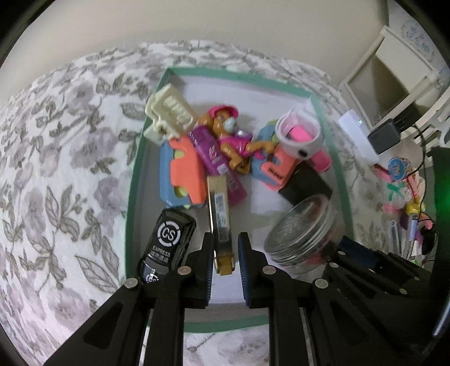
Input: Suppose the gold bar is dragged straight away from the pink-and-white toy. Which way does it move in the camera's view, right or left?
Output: Left.
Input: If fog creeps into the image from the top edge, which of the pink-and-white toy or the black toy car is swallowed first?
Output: The pink-and-white toy.
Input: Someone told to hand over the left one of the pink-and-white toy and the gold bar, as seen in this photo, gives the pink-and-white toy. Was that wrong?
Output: Yes.
